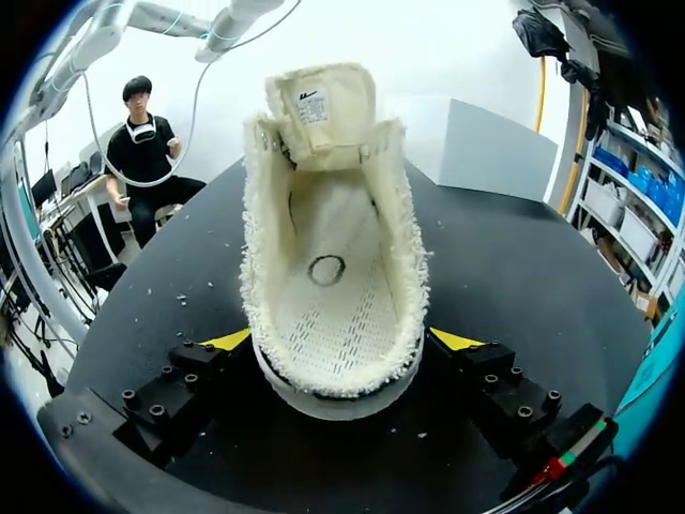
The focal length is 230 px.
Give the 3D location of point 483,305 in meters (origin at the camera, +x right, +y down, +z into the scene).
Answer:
(0.098, 0.036, 0.135)

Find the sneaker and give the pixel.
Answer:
[334, 269]

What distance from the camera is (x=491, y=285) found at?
150 mm

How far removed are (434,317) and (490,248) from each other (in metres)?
0.117

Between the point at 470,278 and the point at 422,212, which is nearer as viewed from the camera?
the point at 470,278

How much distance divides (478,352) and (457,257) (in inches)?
4.82

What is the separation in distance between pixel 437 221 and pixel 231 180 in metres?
0.308

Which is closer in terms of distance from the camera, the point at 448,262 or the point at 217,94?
the point at 448,262

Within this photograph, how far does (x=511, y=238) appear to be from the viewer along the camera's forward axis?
8.26 inches

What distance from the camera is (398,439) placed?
7.1 cm

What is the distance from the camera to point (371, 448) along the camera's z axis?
2.69 inches

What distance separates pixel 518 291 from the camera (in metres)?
0.143

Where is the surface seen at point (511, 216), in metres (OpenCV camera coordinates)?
(0.239, -0.054, 0.256)

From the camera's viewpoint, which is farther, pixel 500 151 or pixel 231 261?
pixel 500 151

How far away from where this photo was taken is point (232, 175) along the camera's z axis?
34.0 centimetres

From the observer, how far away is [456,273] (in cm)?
16.1

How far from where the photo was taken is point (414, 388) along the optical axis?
91mm

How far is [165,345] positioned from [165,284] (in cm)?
6.0
